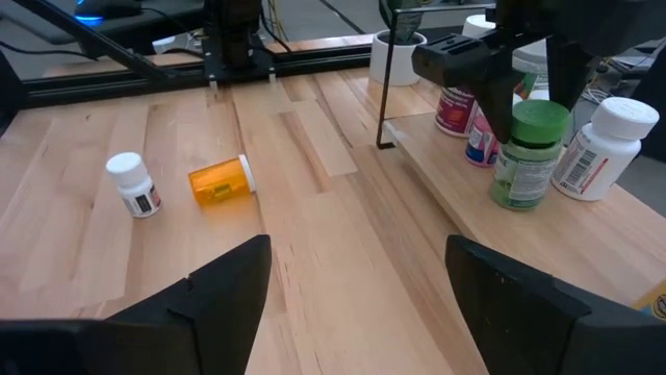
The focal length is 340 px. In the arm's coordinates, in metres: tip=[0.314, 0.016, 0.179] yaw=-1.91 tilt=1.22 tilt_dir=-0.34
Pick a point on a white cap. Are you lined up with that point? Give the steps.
White cap: pixel (625, 119)
Going straight down, the gripper lands: below the picture
Gap right in the picture ≈ 0.242 m
Gap up in the picture ≈ 0.187 m
Picture right, in the arm's axes = (cos(yaw), sin(yaw)) = (cos(-1.91), sin(-1.91)) = (-0.333, -0.943)
Picture up, in the arm's axes = (-sin(yaw), cos(yaw)) = (0.943, -0.333)
Move = gap right × picture right + gap up × picture up = 0.242 × (-0.333, -0.943) + 0.187 × (0.943, -0.333) = (0.096, -0.290) m
Goal = tip + move = (0.314, 0.016) + (0.096, -0.290) = (0.410, -0.274) m
Length of the move = √(0.096² + (-0.290)²) = 0.305 m
Lined up (within 0.02 m)? 0.305 ≥ 0.02, so no
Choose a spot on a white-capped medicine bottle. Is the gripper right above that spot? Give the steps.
White-capped medicine bottle: pixel (605, 147)
Going straight down, the gripper lands: below the picture
Gap right in the picture ≈ 0.239 m
Gap up in the picture ≈ 0.186 m
Picture right, in the arm's axes = (cos(yaw), sin(yaw)) = (cos(-1.91), sin(-1.91)) = (-0.333, -0.943)
Picture up, in the arm's axes = (-sin(yaw), cos(yaw)) = (0.943, -0.333)
Move = gap right × picture right + gap up × picture up = 0.239 × (-0.333, -0.943) + 0.186 × (0.943, -0.333) = (0.096, -0.287) m
Goal = tip + move = (0.314, 0.016) + (0.096, -0.287) = (0.410, -0.271) m
Length of the move = √(0.096² + (-0.287)²) = 0.303 m
Lined up (within 0.02 m)? 0.303 ≥ 0.02, so no
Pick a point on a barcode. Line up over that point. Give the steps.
Barcode: pixel (586, 160)
Going straight down, the gripper lands: below the picture
Gap right in the picture ≈ 0.234 m
Gap up in the picture ≈ 0.191 m
Picture right, in the arm's axes = (cos(yaw), sin(yaw)) = (cos(-1.91), sin(-1.91)) = (-0.333, -0.943)
Picture up, in the arm's axes = (-sin(yaw), cos(yaw)) = (0.943, -0.333)
Move = gap right × picture right + gap up × picture up = 0.234 × (-0.333, -0.943) + 0.191 × (0.943, -0.333) = (0.102, -0.284) m
Goal = tip + move = (0.314, 0.016) + (0.102, -0.284) = (0.416, -0.268) m
Length of the move = √(0.102² + (-0.284)²) = 0.302 m
Lined up already (within 0.02 m)? 0.302 ≥ 0.02, so no
